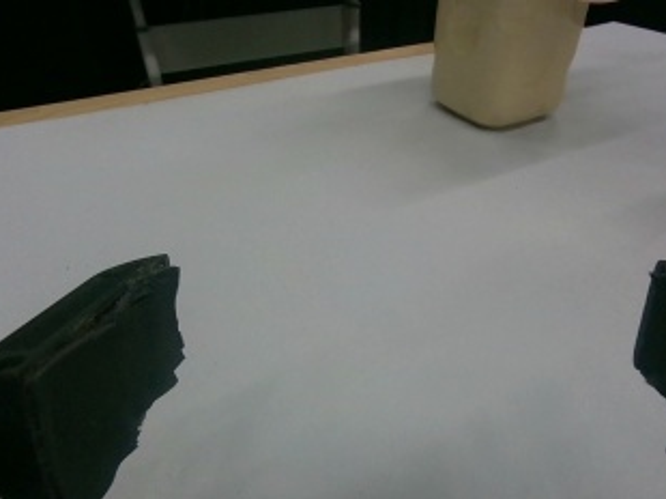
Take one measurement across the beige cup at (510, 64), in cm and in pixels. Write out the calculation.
Physical size ≈ 9.5 cm
Edge pixels: (435, 64), (568, 64)
Size in the image = 568 - 435 = 133 px
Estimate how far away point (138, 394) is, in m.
0.075
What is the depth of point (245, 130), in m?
0.341
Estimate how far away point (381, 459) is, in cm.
15.1
